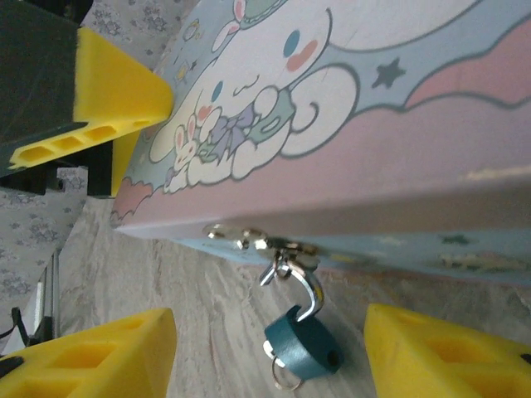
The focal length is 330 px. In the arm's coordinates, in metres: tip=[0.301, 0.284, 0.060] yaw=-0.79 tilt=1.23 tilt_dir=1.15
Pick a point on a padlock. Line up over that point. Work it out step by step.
Padlock: pixel (303, 347)
Spot straight below the gripper: (330, 337)
Error right in the picture ≈ -0.005 m
Error up in the picture ≈ -0.004 m
Picture right, in the arm's axes = (cos(yaw), sin(yaw)) = (cos(-0.79), sin(-0.79)) = (0.704, -0.710)
Picture up, in the arm's axes = (-sin(yaw), cos(yaw)) = (0.710, 0.704)
Move = error right × picture right + error up × picture up = -0.005 × (0.704, -0.710) + (-0.004) × (0.710, 0.704) = (-0.006, 0.001) m
Target = tip + move = (0.301, 0.284) + (-0.006, 0.001) = (0.295, 0.285) m
Distance to move = √((-0.006)² + 0.001²) = 0.006 m
Lined up before moving (within 0.02 m)? 0.006 < 0.02, so yes
